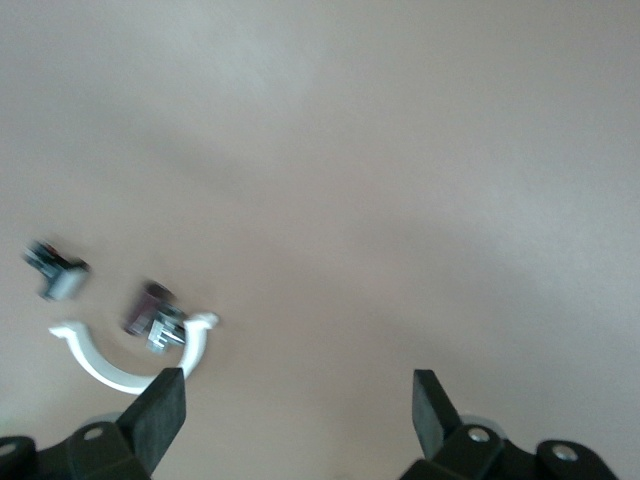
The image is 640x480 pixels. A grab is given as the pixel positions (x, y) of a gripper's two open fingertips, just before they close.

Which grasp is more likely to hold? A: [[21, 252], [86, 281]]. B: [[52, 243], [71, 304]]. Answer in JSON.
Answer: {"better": "A", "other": "slips"}

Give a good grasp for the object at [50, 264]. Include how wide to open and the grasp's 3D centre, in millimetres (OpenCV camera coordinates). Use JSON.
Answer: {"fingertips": [[47, 305], [67, 242]], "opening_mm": 89, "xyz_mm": [-317, 36, 458]}

